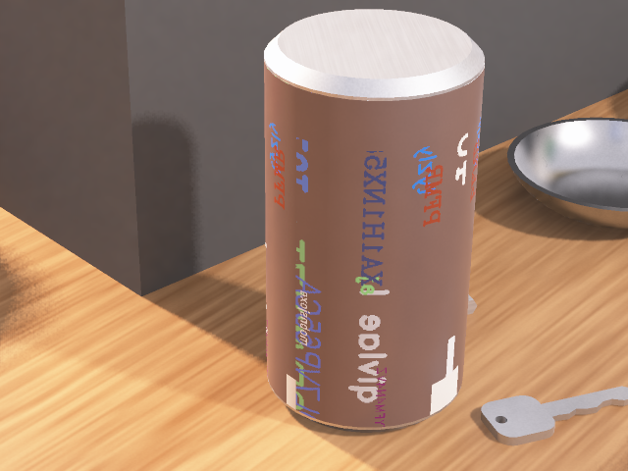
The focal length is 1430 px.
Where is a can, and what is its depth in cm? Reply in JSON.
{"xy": [369, 214], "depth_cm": 41.8}
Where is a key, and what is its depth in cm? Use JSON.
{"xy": [540, 418], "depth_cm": 46.2}
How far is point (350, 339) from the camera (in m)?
0.439
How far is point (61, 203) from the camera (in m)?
0.556
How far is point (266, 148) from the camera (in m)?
0.437
